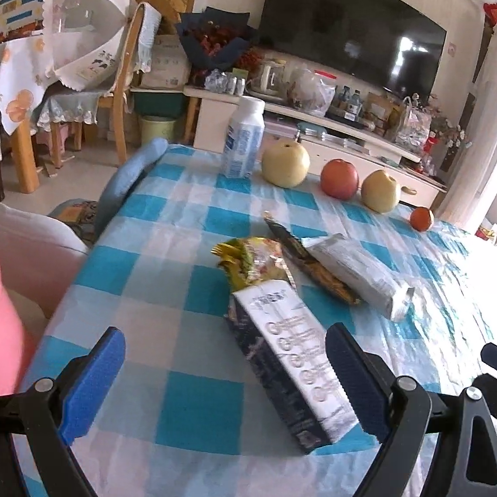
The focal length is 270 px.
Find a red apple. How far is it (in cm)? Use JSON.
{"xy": [338, 180], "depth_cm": 42.7}
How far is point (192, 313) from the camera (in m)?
0.221
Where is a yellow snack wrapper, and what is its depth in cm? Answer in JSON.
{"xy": [251, 258], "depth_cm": 21.8}
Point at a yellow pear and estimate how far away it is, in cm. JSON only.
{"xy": [286, 164], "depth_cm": 40.4}
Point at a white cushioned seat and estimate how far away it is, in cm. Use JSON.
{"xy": [27, 250], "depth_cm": 24.8}
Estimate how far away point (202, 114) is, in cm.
125.6
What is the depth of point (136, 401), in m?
0.156
